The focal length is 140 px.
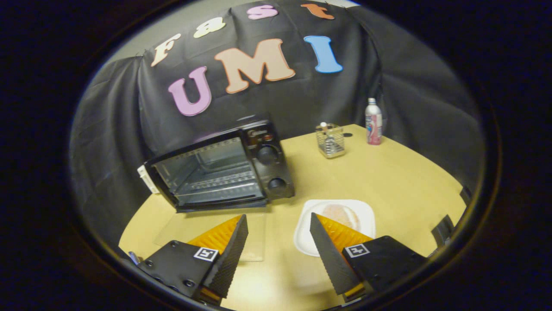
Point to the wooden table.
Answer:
(401, 181)

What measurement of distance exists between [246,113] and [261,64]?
0.31 m

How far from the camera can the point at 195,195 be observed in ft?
1.06

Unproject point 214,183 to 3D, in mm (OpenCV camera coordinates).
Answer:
(-184, 73, 364)

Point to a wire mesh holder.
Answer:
[331, 141]

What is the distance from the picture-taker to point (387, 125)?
0.72 meters

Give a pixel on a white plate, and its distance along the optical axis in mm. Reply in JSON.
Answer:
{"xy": [366, 211], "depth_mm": 211}

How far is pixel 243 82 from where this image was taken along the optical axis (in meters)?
0.59

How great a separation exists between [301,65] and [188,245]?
2.627 ft

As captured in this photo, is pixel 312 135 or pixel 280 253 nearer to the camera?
pixel 280 253

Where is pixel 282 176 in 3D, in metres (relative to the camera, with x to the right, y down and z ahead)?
(0.006, 0.034, 0.271)

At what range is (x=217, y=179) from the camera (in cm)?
37.7

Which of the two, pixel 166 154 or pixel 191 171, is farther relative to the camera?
pixel 191 171

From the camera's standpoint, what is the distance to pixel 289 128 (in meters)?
0.73

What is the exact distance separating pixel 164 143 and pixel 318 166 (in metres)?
0.97

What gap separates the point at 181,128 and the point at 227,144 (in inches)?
27.72

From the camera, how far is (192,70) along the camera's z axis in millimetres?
514

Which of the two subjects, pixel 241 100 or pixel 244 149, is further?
pixel 241 100

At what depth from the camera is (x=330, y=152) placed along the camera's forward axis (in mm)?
433

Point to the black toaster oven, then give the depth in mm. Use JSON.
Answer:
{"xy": [224, 166], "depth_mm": 471}

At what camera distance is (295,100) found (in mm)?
654
